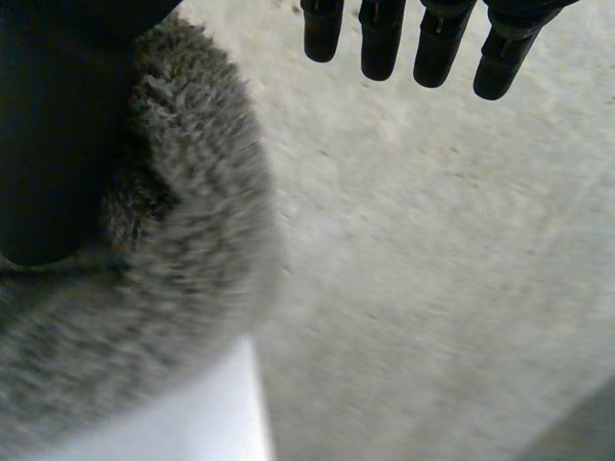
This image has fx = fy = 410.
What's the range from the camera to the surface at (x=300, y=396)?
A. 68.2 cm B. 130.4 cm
A
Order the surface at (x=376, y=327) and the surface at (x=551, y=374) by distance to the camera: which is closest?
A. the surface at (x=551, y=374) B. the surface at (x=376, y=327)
B
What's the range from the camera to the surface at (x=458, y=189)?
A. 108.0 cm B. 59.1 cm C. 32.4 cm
B
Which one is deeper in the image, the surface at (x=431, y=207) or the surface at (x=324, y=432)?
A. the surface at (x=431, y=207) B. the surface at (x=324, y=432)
B
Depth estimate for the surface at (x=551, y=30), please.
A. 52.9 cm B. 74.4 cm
A
